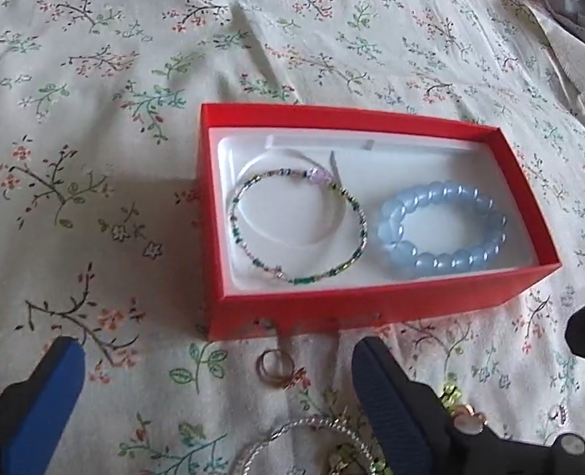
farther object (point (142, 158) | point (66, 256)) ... Point (142, 158).
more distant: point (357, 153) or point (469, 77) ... Point (469, 77).
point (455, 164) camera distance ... 8.7 inches.
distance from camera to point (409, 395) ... 3.5 inches.
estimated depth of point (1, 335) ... 5.6 inches.
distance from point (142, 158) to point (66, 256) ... 2.8 inches.
